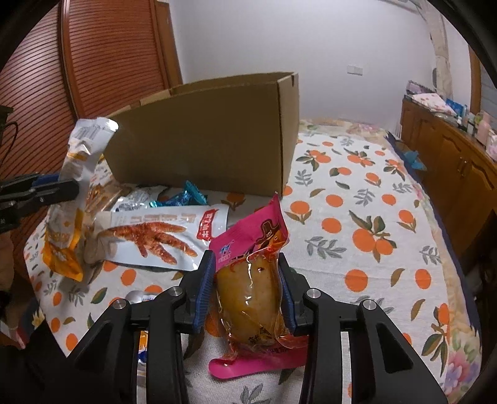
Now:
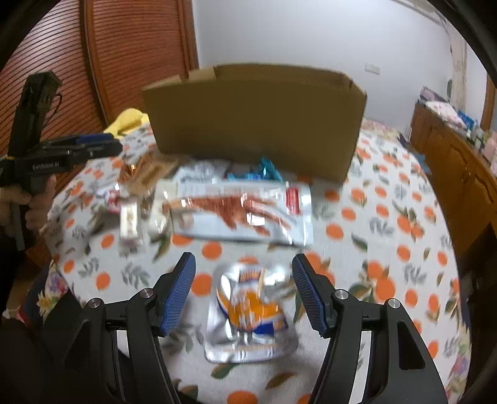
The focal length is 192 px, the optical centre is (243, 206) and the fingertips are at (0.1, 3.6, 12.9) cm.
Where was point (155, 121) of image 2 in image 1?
[108, 152]
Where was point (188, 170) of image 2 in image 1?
[125, 199]
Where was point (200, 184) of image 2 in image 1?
[129, 212]
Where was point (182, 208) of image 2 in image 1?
[110, 237]
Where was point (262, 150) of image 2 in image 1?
[196, 170]
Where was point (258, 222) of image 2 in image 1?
[164, 249]
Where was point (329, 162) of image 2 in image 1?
[259, 173]
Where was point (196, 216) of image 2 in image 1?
[119, 244]
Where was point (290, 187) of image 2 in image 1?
[209, 210]
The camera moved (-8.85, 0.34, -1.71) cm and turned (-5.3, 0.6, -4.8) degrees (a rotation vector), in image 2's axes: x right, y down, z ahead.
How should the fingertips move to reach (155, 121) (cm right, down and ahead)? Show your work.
In image 1: (108, 152)
Lens distortion: too large to triangulate
Depth by eye ≈ 26.1 cm
Right of the camera ≈ -14.1 cm
Down from the camera ≈ -13.5 cm
From the fingertips = (right, down, depth) − fingertips = (-14.1, -13.5, 26.1) − (0.1, 3.6, 12.9) = (-14.2, -17.1, 13.2) cm
Would the fingertips close on that exact spot? no
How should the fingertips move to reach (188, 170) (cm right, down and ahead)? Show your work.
In image 1: (125, 199)
Lens distortion: too large to triangulate
Depth by eye ≈ 23.3 cm
Right of the camera ≈ -7.1 cm
Down from the camera ≈ -4.5 cm
From the fingertips = (right, down, depth) − fingertips = (-7.1, -4.5, 23.3) − (0.1, 3.6, 12.9) = (-7.2, -8.1, 10.4) cm
Would the fingertips close on that exact spot? no
